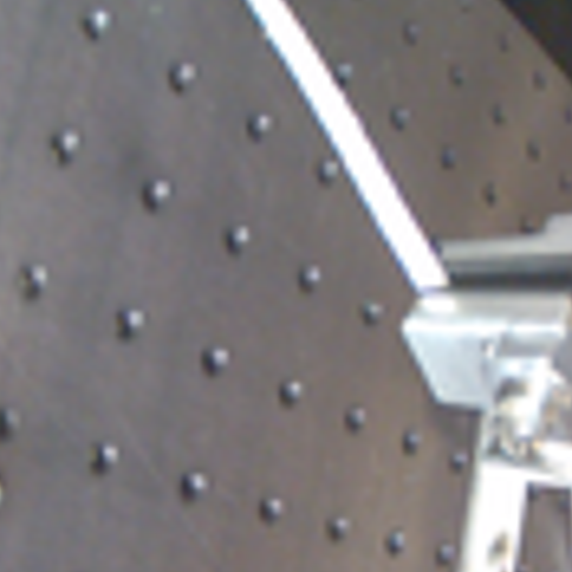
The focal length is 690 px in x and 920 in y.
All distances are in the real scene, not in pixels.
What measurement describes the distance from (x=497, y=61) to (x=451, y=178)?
0.162ft

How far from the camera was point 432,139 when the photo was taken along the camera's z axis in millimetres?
233

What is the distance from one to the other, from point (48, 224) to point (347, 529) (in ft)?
0.36

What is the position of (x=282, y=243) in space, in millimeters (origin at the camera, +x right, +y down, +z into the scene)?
(-1, -9, 195)

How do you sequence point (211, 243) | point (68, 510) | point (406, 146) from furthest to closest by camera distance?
point (406, 146)
point (211, 243)
point (68, 510)

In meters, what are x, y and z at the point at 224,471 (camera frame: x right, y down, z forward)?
(-0.016, 0.037, 0.181)

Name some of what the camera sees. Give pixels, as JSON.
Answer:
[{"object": "cable", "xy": [321, 113]}]

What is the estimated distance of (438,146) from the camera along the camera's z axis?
23.5 centimetres

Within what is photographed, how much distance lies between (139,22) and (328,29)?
6.3 cm

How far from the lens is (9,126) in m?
0.15

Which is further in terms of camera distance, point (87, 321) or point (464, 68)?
point (464, 68)

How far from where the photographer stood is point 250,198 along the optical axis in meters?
0.19

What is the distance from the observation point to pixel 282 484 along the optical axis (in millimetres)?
192

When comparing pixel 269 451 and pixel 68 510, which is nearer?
pixel 68 510

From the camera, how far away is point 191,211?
0.587ft

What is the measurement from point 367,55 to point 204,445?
10.7 cm

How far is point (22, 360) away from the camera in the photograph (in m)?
0.15

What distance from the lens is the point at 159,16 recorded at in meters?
0.18
